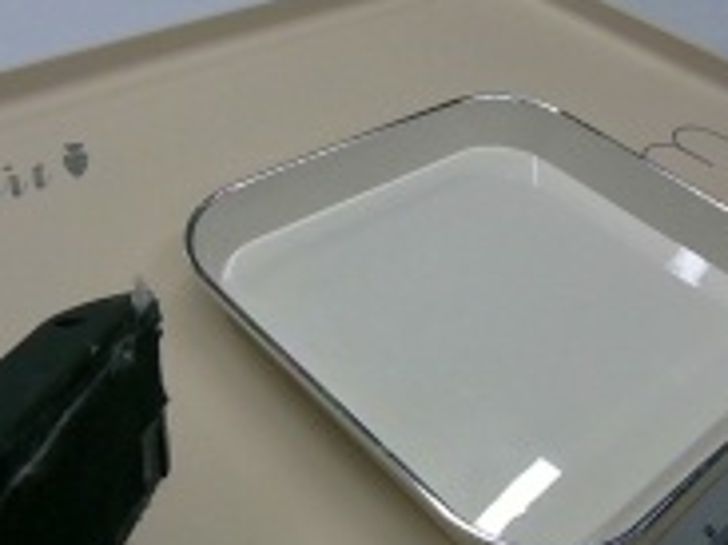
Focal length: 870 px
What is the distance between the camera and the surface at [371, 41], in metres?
I'd estimate 0.402 m.
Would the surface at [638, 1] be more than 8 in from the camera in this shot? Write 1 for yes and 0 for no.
1
